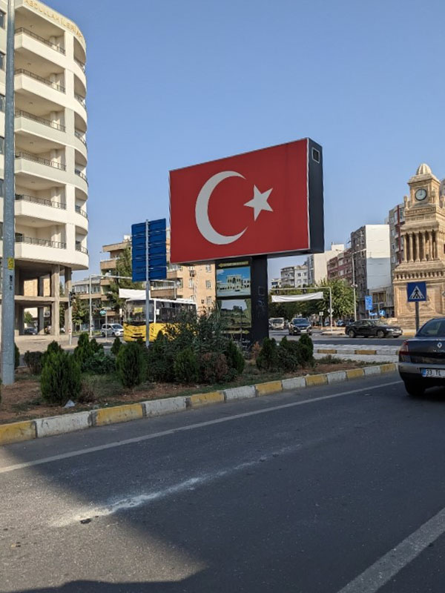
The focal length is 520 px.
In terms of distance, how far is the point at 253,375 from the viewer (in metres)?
12.6

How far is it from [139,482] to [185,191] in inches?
670

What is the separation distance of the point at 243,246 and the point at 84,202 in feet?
98.2

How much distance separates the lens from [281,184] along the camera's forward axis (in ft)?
60.4

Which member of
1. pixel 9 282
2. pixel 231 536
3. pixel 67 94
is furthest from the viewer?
pixel 67 94

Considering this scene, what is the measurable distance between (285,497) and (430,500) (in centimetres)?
116

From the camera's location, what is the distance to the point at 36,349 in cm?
2995

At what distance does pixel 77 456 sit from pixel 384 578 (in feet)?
12.7

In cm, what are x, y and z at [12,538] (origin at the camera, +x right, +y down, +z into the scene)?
(-146, 169, 366)

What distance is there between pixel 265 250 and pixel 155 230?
4116mm

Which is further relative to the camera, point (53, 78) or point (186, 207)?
point (53, 78)

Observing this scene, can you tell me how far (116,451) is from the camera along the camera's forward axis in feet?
20.0

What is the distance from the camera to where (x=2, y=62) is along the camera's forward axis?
36.3m

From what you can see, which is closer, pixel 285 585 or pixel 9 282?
pixel 285 585

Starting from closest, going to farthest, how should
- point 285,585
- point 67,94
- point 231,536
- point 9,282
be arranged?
point 285,585
point 231,536
point 9,282
point 67,94

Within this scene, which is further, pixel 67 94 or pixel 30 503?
pixel 67 94

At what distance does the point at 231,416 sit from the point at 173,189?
574 inches

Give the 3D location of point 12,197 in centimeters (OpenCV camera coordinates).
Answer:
(-460, -217, 1147)

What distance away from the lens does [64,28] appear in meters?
41.1

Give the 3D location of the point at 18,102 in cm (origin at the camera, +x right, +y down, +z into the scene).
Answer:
(-1563, -1484, 4006)

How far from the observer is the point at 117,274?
65.0 m

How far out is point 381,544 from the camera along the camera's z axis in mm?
3420

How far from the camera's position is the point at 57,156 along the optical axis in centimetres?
4181
